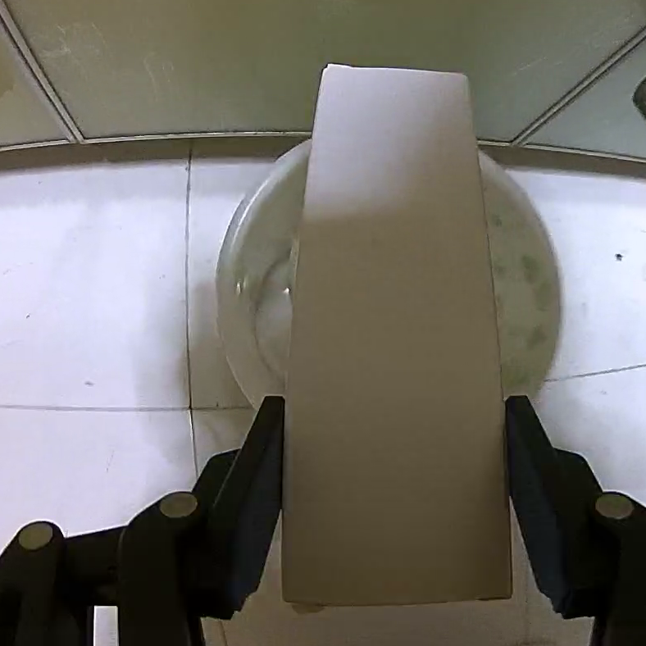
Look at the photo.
Operator: How much is the width of the flat white cardboard box (millimeters)? No need to be exact.
Robot: roughly 48 mm
Operator: What's the range from the camera to the flat white cardboard box (millimeters)? No need to be exact.
Robot: roughly 114 mm
